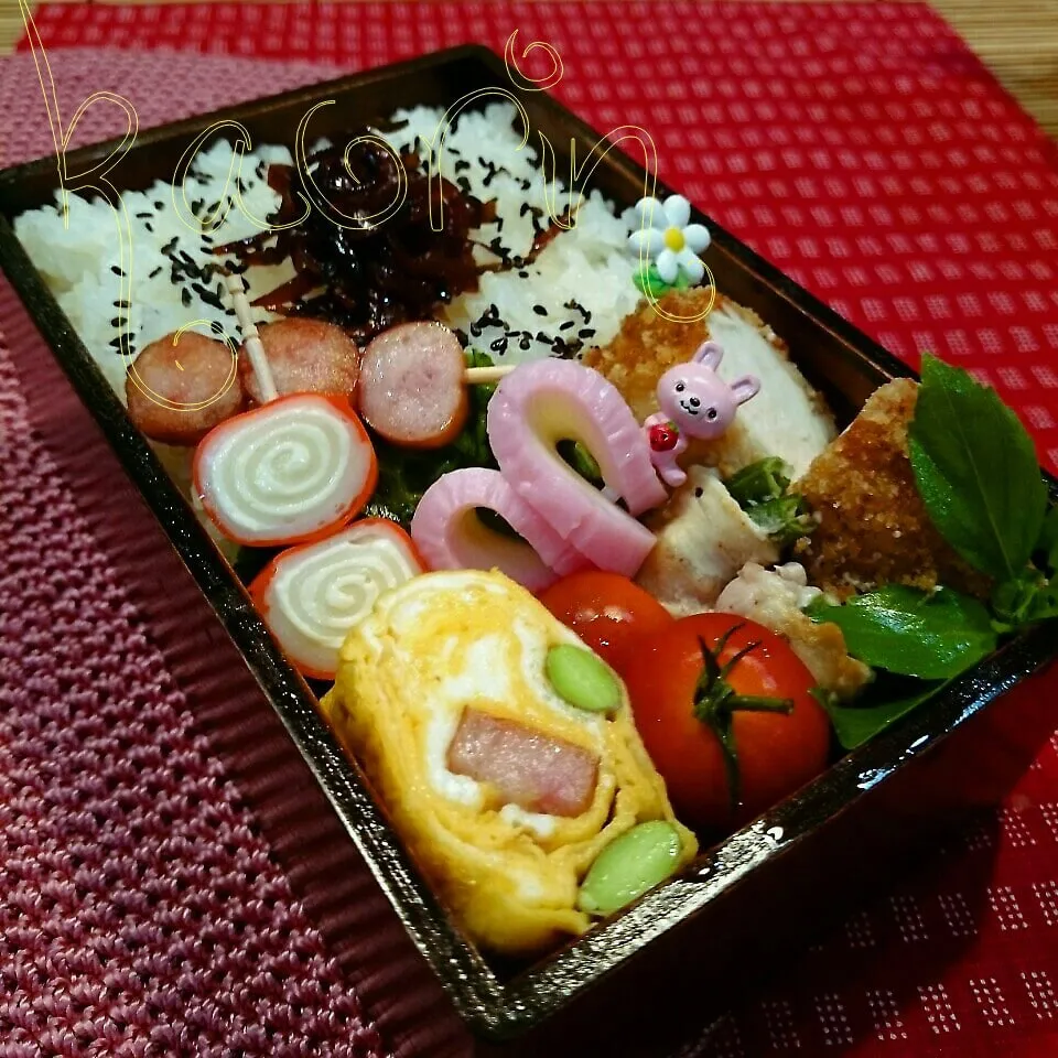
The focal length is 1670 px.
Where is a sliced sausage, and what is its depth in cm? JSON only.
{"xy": [524, 764], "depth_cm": 24.3}
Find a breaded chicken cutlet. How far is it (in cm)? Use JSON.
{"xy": [743, 354], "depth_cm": 32.7}
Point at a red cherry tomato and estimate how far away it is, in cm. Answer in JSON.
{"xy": [713, 720], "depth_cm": 24.9}
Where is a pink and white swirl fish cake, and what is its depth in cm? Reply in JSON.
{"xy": [287, 471], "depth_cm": 30.3}
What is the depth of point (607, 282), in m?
0.380
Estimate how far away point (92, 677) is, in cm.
31.0
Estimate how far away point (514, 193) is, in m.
0.405
